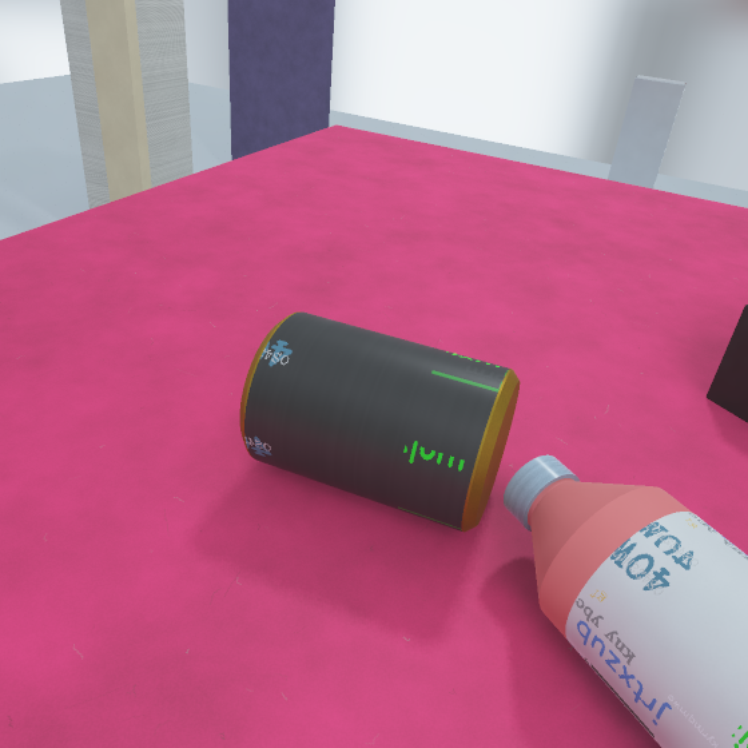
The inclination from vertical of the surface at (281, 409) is 22 deg.
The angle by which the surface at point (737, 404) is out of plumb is 0 deg.
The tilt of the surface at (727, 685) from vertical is 40 deg.
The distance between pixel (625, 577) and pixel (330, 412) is 12.6 centimetres.
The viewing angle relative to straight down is 58 deg.
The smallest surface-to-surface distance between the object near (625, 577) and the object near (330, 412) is 0.8 centimetres.
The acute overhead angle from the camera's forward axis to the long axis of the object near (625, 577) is 33 deg.
